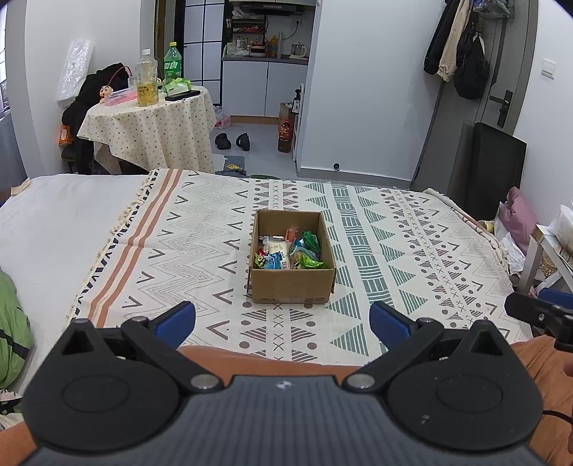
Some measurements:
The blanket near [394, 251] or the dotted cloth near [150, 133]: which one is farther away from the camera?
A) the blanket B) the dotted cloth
B)
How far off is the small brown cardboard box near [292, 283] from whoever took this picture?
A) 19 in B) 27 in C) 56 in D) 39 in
A)
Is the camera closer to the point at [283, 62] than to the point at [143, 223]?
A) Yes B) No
B)
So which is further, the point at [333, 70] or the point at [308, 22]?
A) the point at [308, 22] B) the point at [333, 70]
A)
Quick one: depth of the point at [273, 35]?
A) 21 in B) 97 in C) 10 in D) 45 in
B)
